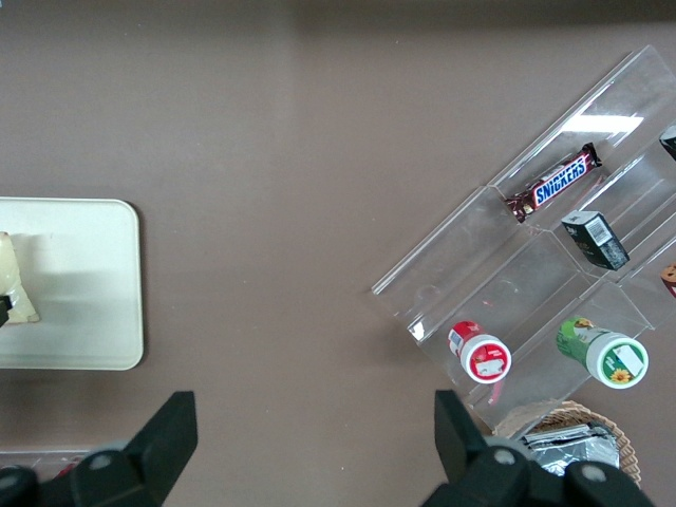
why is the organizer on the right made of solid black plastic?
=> it isn't black, the organizer is clear and see-through.
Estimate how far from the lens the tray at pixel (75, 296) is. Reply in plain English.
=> I'd estimate 0.63 meters.
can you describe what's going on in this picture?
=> a plain brownish-grey surface is seen from above, with a pale tray holding a whitish item at the left edge and a clear divided organizer with small packaged goods on the right. a woven basket with a silver packet sits near the bottom right. dark gripper parts poke in along the bottom edge.
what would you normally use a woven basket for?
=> holding or storing small items
